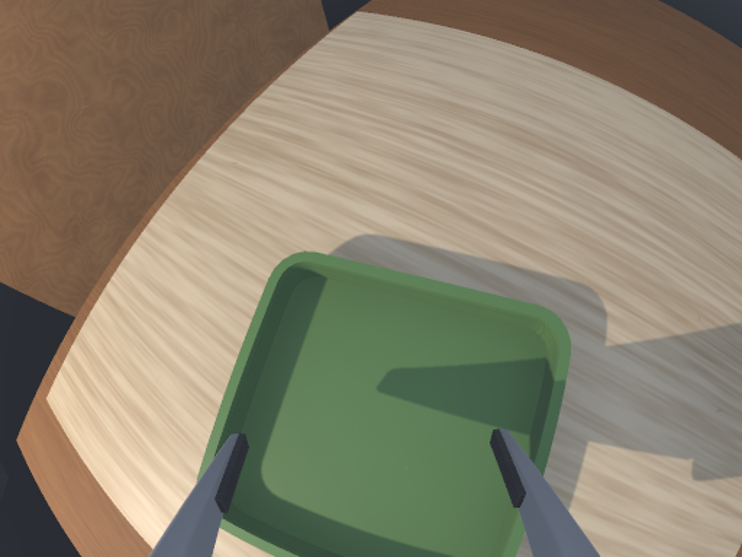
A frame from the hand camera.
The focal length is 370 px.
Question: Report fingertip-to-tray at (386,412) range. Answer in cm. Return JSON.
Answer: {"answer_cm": 3.1}

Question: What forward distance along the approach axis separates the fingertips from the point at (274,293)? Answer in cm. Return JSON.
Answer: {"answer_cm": 5.5}

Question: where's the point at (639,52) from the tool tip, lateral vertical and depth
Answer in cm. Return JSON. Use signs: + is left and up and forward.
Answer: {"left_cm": -22.6, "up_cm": 19.1, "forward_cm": 16.9}

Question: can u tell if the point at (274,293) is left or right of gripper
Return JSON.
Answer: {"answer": "left"}

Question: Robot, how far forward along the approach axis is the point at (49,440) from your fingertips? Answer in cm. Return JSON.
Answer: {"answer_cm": 3.1}

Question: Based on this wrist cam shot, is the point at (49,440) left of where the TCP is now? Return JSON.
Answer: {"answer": true}

